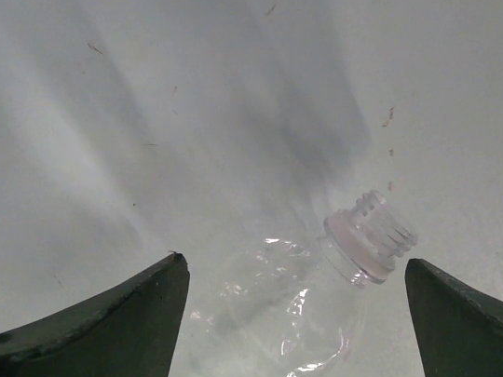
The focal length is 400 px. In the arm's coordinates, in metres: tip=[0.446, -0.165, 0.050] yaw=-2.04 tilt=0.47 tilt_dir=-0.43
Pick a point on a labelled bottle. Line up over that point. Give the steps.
Labelled bottle: pixel (271, 329)
Spot straight below the gripper: (296, 222)
Gap right in the picture ≈ -0.014 m
Gap up in the picture ≈ -0.063 m
Picture right, in the arm's axes = (cos(yaw), sin(yaw)) = (cos(-2.04), sin(-2.04)) = (-0.452, -0.892)
Picture up, in the arm's axes = (-sin(yaw), cos(yaw)) = (0.892, -0.452)
Move = gap right × picture right + gap up × picture up = -0.014 × (-0.452, -0.892) + (-0.063) × (0.892, -0.452) = (-0.050, 0.041) m
Target = tip + move = (0.446, -0.165) + (-0.050, 0.041) = (0.396, -0.124) m
Length of the move = √((-0.050)² + 0.041²) = 0.065 m
Lined up to begin with (within 0.02 m)? 0.065 ≥ 0.02, so no
